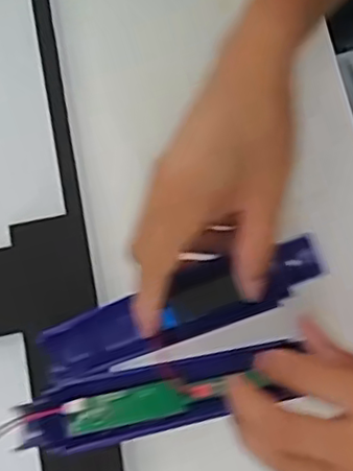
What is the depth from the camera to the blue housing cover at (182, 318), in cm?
37.7
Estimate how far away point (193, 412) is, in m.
0.36
